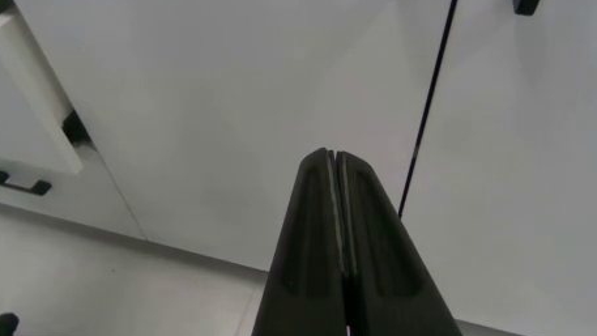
distance from the surface at column 224, row 8 to the surface at column 64, row 311:
0.65 m
sensor-to-surface at column 367, row 128 distance:
0.42 m
the surface at column 340, row 20 range from camera:
0.34 m
the surface at column 203, row 247 depth estimate:
0.70 m
the surface at column 224, row 8 observed depth:
0.36 m
camera depth of the surface at column 64, row 311:
0.75 m
